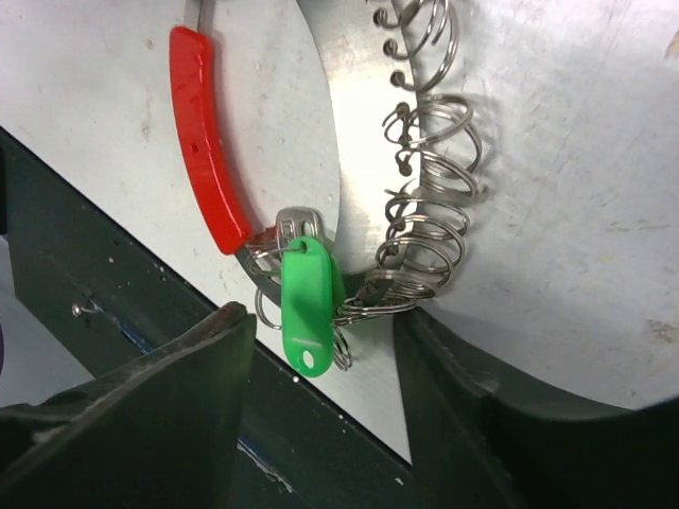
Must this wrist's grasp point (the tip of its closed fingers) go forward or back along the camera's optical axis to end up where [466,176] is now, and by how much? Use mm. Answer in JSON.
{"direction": "back", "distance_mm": 24}

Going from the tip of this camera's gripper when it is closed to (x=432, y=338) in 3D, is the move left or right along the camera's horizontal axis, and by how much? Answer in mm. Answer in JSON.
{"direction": "right", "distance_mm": 27}

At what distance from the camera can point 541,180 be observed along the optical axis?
0.379 feet

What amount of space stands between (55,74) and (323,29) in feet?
0.525

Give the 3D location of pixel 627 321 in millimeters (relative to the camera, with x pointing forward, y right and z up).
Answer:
(115, 72, -17)

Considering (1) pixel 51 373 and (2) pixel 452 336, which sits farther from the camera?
(1) pixel 51 373

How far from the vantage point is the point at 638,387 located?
11.9cm

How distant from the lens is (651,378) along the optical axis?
0.117m

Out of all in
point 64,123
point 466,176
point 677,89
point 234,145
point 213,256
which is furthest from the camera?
point 64,123

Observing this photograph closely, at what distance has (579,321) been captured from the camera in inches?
4.80

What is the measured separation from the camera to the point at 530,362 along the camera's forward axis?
133 mm

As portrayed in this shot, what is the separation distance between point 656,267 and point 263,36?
0.128m

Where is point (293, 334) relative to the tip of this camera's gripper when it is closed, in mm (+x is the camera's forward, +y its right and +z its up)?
(10, -11, -10)

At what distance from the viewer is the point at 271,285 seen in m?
0.176

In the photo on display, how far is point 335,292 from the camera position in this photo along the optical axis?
0.154 metres

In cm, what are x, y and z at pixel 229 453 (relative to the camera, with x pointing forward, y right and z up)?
(11.0, -2.6, -4.8)

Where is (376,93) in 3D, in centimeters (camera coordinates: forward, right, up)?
(13.2, 1.0, 4.6)

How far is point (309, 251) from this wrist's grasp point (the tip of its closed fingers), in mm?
20

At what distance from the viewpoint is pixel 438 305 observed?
0.144 m

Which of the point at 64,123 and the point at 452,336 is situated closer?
the point at 452,336

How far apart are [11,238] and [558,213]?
13.59 inches

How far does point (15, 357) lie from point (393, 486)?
0.374m

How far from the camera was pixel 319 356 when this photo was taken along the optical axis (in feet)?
0.516

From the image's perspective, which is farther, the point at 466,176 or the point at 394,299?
the point at 394,299

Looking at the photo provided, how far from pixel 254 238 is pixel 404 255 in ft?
0.203

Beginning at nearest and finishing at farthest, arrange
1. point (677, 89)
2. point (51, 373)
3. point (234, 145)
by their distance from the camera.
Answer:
point (677, 89) → point (234, 145) → point (51, 373)

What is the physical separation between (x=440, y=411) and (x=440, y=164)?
0.071 metres
